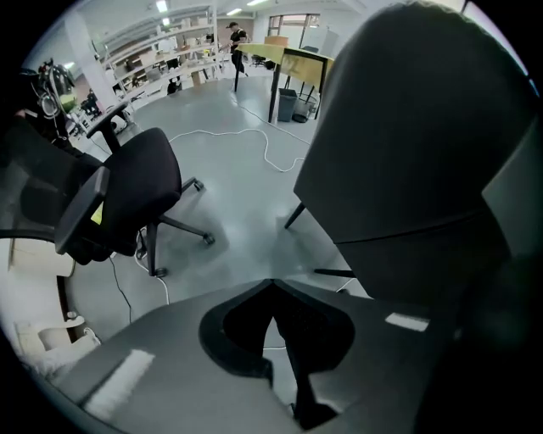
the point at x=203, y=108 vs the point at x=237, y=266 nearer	The point at x=237, y=266
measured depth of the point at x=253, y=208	810 mm
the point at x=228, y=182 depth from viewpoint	857 mm
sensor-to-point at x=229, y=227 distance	736 mm
